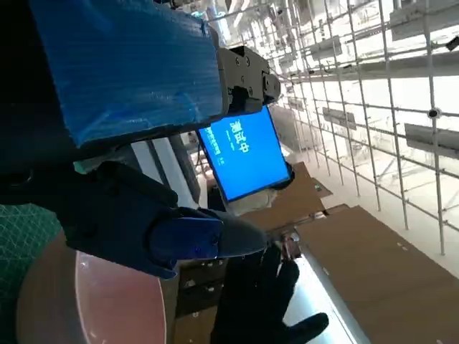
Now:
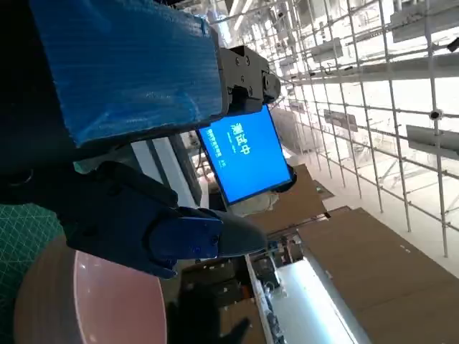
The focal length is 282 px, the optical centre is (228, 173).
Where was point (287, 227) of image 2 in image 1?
[285, 224]
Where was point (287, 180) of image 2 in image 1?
[286, 178]
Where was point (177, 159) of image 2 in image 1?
[176, 158]
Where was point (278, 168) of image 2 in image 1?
[277, 166]
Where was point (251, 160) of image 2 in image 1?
[250, 158]
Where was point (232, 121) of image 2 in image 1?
[231, 120]
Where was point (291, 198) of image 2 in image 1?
[289, 196]
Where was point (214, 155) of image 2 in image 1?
[213, 153]
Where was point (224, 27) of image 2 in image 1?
[224, 24]
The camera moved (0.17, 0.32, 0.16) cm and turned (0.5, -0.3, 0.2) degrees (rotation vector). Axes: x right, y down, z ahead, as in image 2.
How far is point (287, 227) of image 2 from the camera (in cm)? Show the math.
Same point in image 1: (285, 224)
Lens distortion: small
Without the rotation = (285, 224) rotated by (-0.5, 0.3, -0.2) degrees = (287, 226)
Parallax in y = 226 − 227 = -1 px, too small to triangulate
Depth ≈ 382.4 cm
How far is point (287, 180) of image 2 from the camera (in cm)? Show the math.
Same point in image 1: (286, 178)
Lens distortion: small
Without the rotation = (286, 178) rotated by (-0.5, 0.3, -0.2) degrees = (288, 180)
Parallax in x = 288 − 287 = 1 px, too small to triangulate
Depth ≈ 142.1 cm
